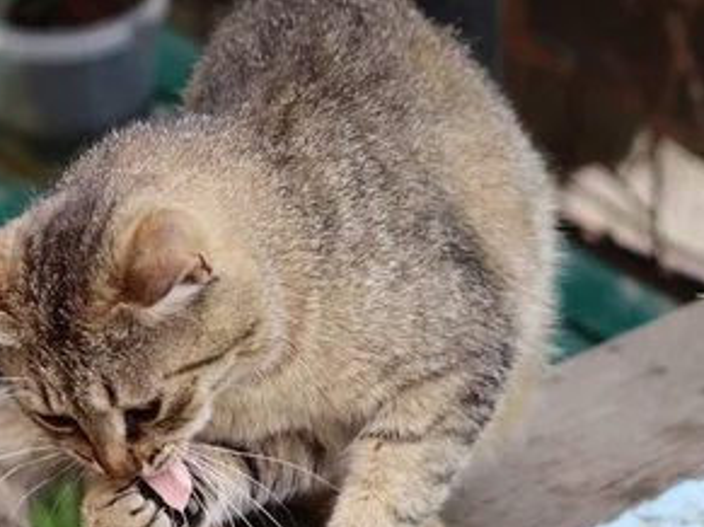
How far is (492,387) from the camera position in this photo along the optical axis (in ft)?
6.84

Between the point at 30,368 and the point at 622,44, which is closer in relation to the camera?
the point at 30,368

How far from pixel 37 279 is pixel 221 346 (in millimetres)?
187

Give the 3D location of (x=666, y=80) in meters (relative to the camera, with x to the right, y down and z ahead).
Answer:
(0.55, -0.32, 3.45)

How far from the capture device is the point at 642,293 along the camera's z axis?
315 centimetres

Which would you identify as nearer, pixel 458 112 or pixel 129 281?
pixel 129 281

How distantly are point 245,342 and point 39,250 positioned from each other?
0.22 m

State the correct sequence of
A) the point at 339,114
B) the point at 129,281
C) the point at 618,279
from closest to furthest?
the point at 129,281 → the point at 339,114 → the point at 618,279

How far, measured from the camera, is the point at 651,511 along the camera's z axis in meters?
2.22

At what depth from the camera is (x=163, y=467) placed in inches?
77.0

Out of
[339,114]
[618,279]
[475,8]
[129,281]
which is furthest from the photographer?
[618,279]

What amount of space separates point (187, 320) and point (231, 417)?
22 cm

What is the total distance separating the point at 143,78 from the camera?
367 cm

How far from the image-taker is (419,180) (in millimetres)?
2146

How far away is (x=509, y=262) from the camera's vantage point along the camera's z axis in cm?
223

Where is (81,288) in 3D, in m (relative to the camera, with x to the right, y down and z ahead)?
(-0.25, 0.02, 1.84)

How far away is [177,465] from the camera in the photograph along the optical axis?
6.50ft

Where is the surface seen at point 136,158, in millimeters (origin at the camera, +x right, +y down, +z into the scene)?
(-218, -107, 2015)

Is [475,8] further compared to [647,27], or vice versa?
[647,27]

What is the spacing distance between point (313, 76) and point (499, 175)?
0.25m

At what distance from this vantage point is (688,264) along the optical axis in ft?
11.0

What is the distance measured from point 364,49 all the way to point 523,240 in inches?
11.2

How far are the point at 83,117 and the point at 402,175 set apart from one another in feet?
5.18
